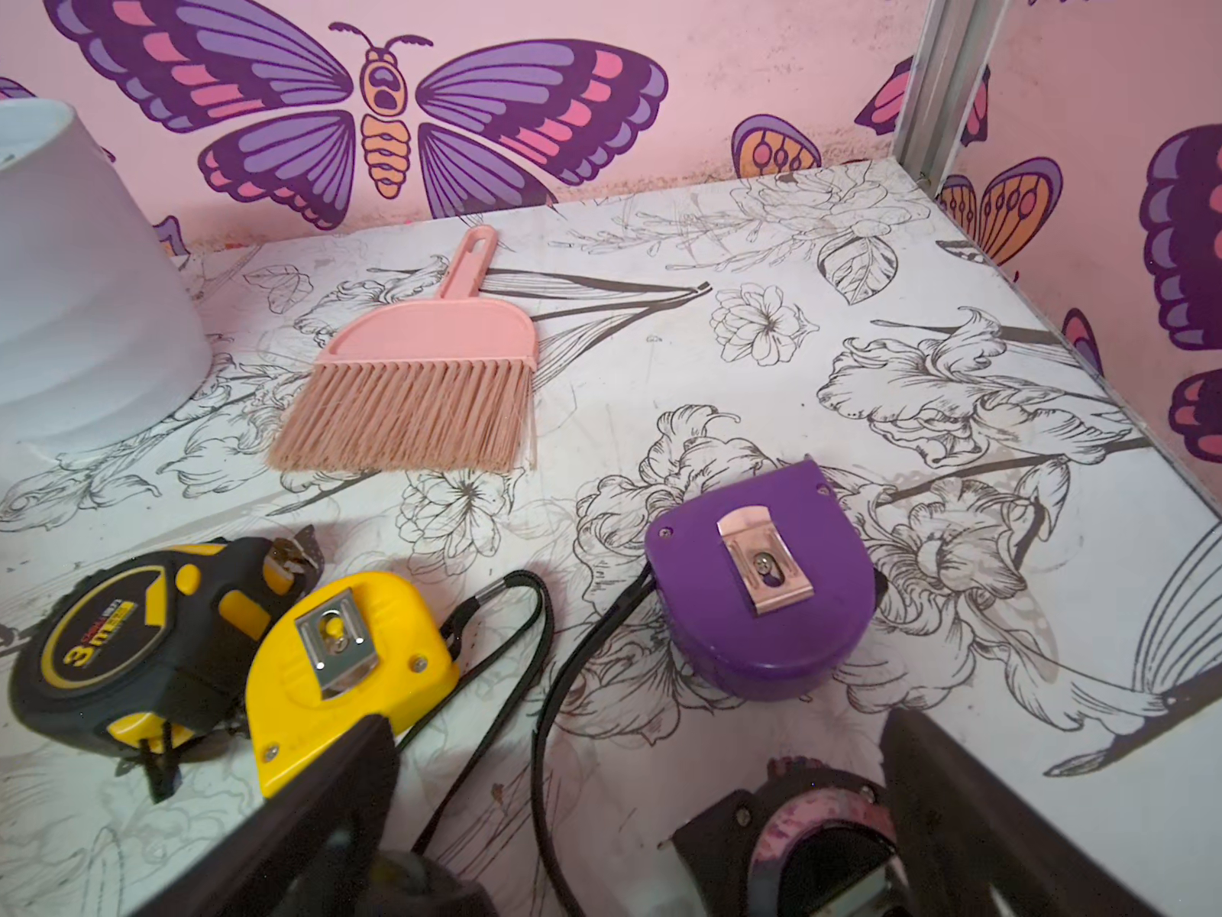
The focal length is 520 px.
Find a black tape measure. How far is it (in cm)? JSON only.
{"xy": [129, 673], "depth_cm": 15.4}
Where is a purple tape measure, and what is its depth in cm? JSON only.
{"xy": [761, 562], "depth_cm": 16.4}
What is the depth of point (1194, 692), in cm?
15.8
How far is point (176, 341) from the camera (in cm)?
26.5
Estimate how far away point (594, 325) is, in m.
0.29
